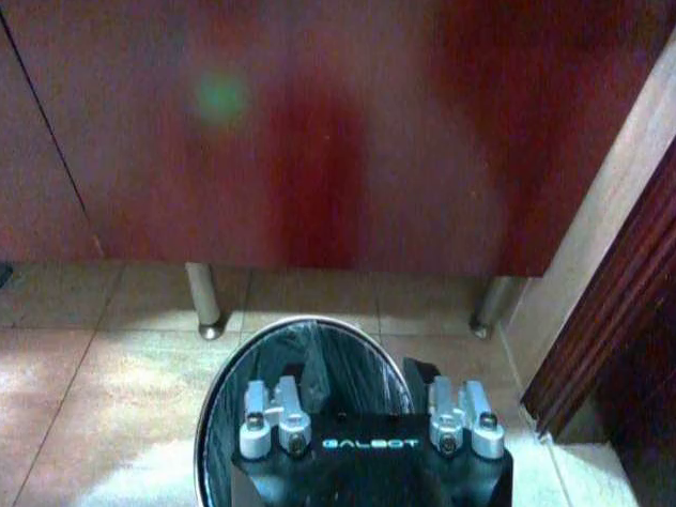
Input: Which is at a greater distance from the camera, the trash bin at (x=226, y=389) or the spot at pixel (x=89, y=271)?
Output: The spot at pixel (x=89, y=271)
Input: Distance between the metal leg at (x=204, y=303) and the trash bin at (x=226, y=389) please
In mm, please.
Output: 330 mm
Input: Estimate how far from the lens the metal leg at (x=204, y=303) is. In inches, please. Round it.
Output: 27 in
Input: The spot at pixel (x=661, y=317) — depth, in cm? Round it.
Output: 45 cm
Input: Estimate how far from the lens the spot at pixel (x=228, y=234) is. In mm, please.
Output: 548 mm
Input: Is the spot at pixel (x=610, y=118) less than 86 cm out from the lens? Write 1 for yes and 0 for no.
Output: 1
